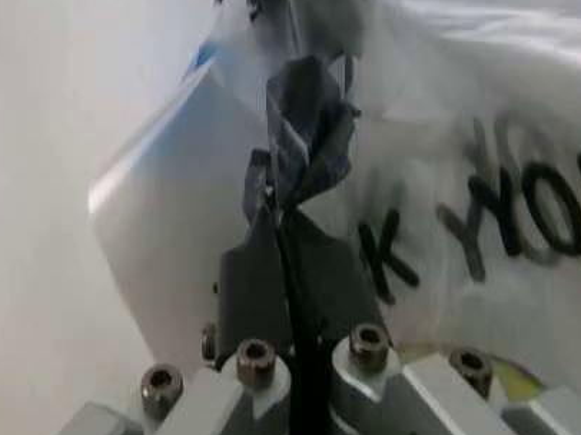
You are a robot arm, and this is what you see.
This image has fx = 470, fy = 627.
Q: Which is more close to camera, the point at (39,96) or the point at (394,209)? Reply in plain English.
A: The point at (394,209) is closer to the camera.
Q: Measure the straight-line distance from the point at (39,96) to the point at (573,86). Reply in plain English.
A: My estimate is 0.362 m.
Q: What's the distance to the point at (468,95) from the camera position? Reply in plain English.
A: 0.210 m or so.
